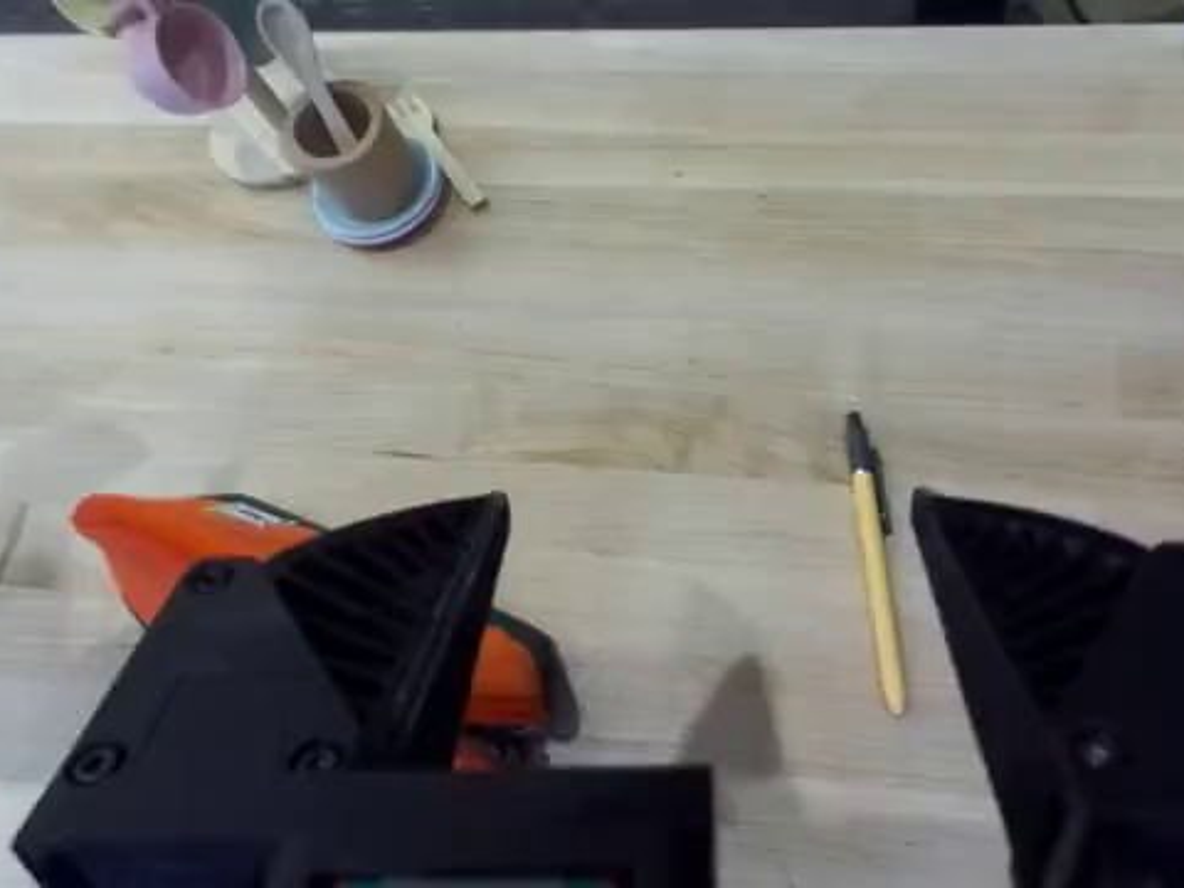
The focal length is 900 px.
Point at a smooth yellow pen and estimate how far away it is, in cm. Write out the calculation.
Position in the image: (879, 593)
Edge pixels: (858, 412), (896, 715)
Apparent span = sqrt((896 - 858)^2 + (715 - 412)^2) = 305 px
Actual span: about 14.6 cm
Depth = focal length * actual span / apparent span = 900 * 14.6 / 305 = 43.1 cm
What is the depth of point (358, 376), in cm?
50.8
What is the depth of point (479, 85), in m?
0.595
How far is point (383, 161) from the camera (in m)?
0.506
